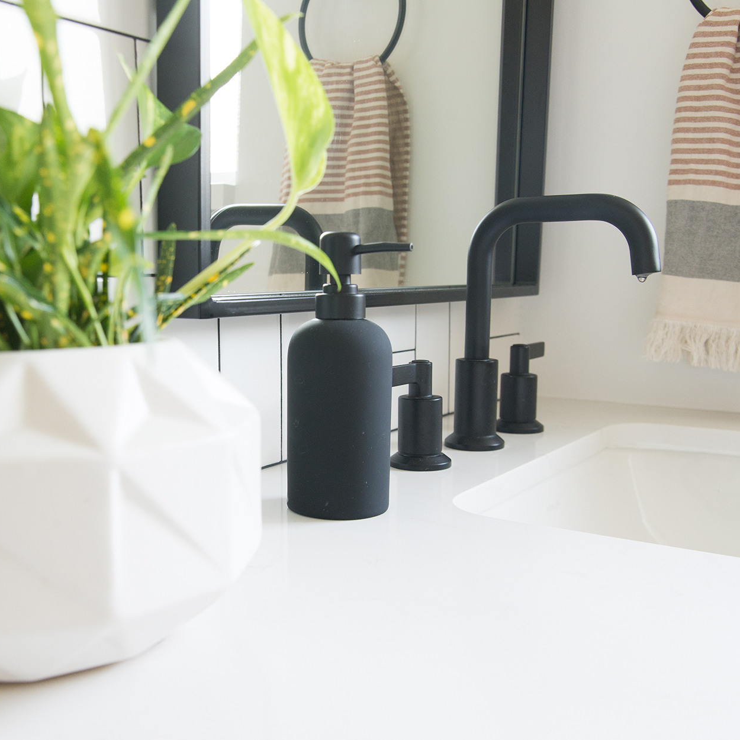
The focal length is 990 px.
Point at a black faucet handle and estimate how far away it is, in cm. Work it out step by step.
Pixel: (418, 421)
Opposite edges: (414, 360), (422, 470)
Size in pixels = sqrt((422 - 414)^2 + (470 - 360)^2) = 110 px
True size ≈ 7.9 cm
Depth = focal length * true size / size in pixels = 990 * 7.9 / 110 = 71.1 cm
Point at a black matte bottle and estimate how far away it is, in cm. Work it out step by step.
Pixel: (339, 398)
Opposite edges: (334, 518), (348, 232)
Size in pixels = sqrt((348 - 334)^2 + (518 - 232)^2) = 286 px
True size ≈ 16.6 cm
Depth = focal length * true size / size in pixels = 990 * 16.6 / 286 = 57.5 cm
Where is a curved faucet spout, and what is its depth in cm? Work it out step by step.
Pixel: (483, 290)
Opposite edges: (445, 441), (592, 193)
Size in pixels = sqrt((592 - 445)^2 + (441 - 193)^2) = 288 px
True size ≈ 22.3 cm
Depth = focal length * true size / size in pixels = 990 * 22.3 / 288 = 76.7 cm
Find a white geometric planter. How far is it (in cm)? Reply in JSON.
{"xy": [13, 506], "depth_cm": 35.8}
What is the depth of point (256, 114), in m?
0.67
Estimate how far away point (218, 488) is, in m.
0.40
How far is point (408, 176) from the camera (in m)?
0.87
